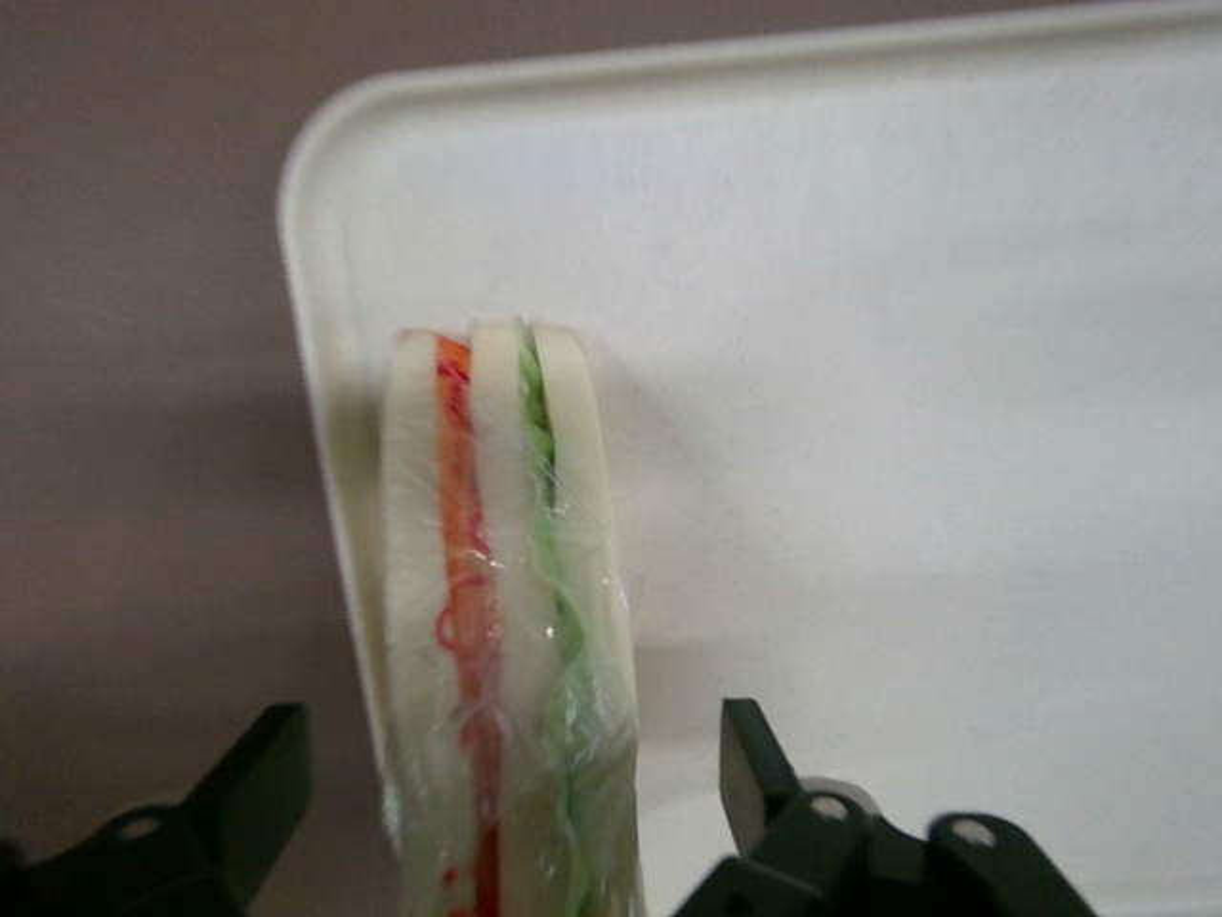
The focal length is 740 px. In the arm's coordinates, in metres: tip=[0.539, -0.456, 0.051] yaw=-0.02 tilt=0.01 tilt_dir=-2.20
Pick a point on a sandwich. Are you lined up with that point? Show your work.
Sandwich: pixel (503, 631)
Going straight down, the gripper lands at: (561, 705)
Offset right in the image ≈ -0.008 m
Offset up in the image ≈ 0.025 m
Image right, in the arm's axes = (cos(yaw), sin(yaw)) = (cos(-0.02), sin(-0.02)) = (1.000, -0.020)
Image up, in the arm's axes = (-sin(yaw), cos(yaw)) = (0.020, 1.000)
Move = offset right × image right + offset up × image up = -0.008 × (1.000, -0.020) + 0.025 × (0.020, 1.000) = (-0.007, 0.025) m
New position = tip + move = (0.539, -0.456) + (-0.007, 0.025) = (0.532, -0.431) m
Distance to move = √((-0.007)² + 0.025²) = 0.026 m
Lined up (within 0.02 m)? 0.026 ≥ 0.02, so no
